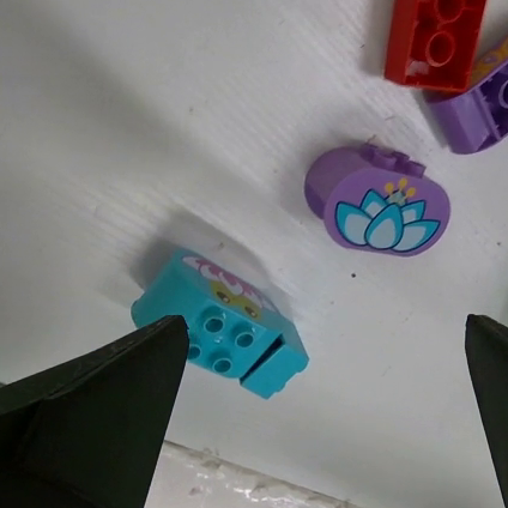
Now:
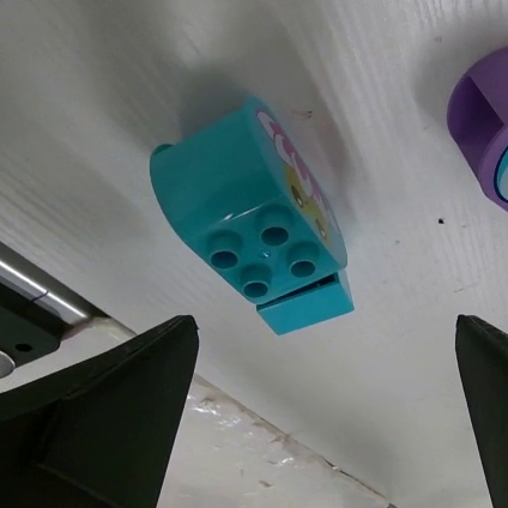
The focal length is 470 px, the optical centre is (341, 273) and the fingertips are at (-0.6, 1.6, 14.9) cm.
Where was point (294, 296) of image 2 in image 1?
[260, 364]
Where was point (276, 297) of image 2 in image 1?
[248, 369]
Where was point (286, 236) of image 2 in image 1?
[221, 323]
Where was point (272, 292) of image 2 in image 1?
[237, 365]
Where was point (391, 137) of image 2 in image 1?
[281, 237]
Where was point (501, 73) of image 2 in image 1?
[319, 173]
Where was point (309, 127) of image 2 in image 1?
[228, 252]
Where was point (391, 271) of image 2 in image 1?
[341, 325]
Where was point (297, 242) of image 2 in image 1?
[235, 325]
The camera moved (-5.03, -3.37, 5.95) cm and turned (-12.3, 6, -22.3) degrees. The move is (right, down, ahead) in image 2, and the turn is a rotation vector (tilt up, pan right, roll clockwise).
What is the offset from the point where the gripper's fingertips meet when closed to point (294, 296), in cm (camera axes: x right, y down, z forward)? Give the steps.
Match in image 1: (260, 364)
Lens distortion: small
With the camera's turn undone = (260, 364) rotated by (12.3, -6, 22.3) degrees = (201, 218)
Parallax in x = 201 − 294 = -93 px
Pixels from centre = 201 − 341 = -140 px
Depth = (focal length × move right − pixels from centre × move ahead) ÷ parallax = (470 × (-5.03) − (-140) × 5.95) ÷ (-93) = (-2364.1 − (-833)) ÷ (-93) = -1531.1 ÷ (-93) = 16.5 cm
Right of the camera = (x − centre x) × depth ÷ focal length = (294 − 341) × 16.5 ÷ 470 = -1.6 cm
Down from the camera = (y − centre y) × depth ÷ focal length = (296 − 273) × 16.5 ÷ 470 = 0.8 cm
From the fingertips = (right, down, depth) − fingertips = (-1.6, 0.8, 16.5) − (-0.6, 1.6, 14.9) = (-1.0, -0.8, 1.6) cm
Is that point where the fingertips would close? no
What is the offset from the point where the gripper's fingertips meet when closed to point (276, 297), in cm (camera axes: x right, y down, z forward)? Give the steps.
Match in image 1: (248, 369)
Lens distortion: small
With the camera's turn undone = (248, 369) rotated by (12.3, -6, 22.3) degrees = (187, 218)
Parallax in x = 187 − 276 = -89 px
Pixels from centre = 187 − 341 = -154 px
Depth = (focal length × move right − pixels from centre × move ahead) ÷ parallax = (470 × (-5.03) − (-154) × 5.95) ÷ (-89) = (-2364.1 − (-916.3)) ÷ (-89) = -1447.8 ÷ (-89) = 16.3 cm
Right of the camera = (x − centre x) × depth ÷ focal length = (276 − 341) × 16.3 ÷ 470 = -2.3 cm
Down from the camera = (y − centre y) × depth ÷ focal length = (297 − 273) × 16.3 ÷ 470 = 0.8 cm
From the fingertips = (right, down, depth) − fingertips = (-2.3, 0.8, 16.3) − (-0.6, 1.6, 14.9) = (-1.7, -0.8, 1.4) cm
Is that point where the fingertips would close? maybe
